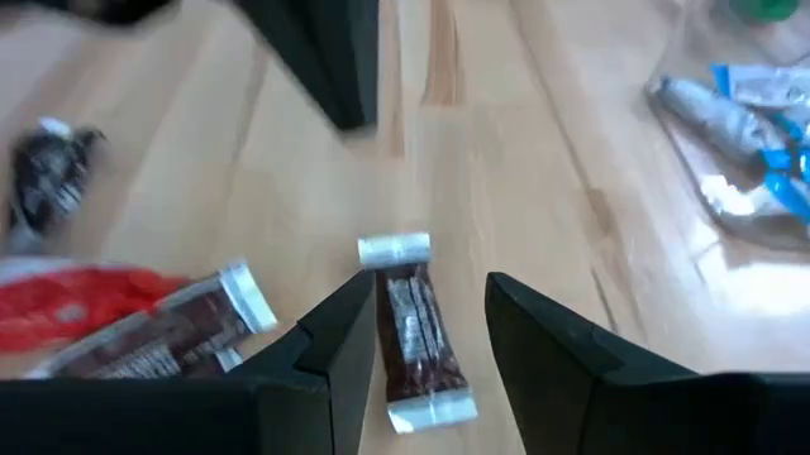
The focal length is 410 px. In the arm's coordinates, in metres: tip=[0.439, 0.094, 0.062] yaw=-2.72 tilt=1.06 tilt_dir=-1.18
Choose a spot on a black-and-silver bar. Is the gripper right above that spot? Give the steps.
Black-and-silver bar: pixel (411, 335)
Where the gripper would land: (423, 368)
Offset right in the picture ≈ -0.005 m
Offset up in the picture ≈ 0.012 m
Picture right, in the arm's axes = (cos(yaw), sin(yaw)) = (cos(-2.72), sin(-2.72)) = (-0.912, -0.409)
Picture up, in the arm's axes = (-sin(yaw), cos(yaw)) = (0.409, -0.912)
Move = offset right × picture right + offset up × picture up = -0.005 × (-0.912, -0.409) + 0.012 × (0.409, -0.912) = (0.009, -0.009) m
Goal = tip + move = (0.439, 0.094) + (0.009, -0.009) = (0.448, 0.085) m
Length of the move = √(0.009² + (-0.009)²) = 0.013 m
Lined up (within 0.02 m)? 0.013 < 0.02, so yes
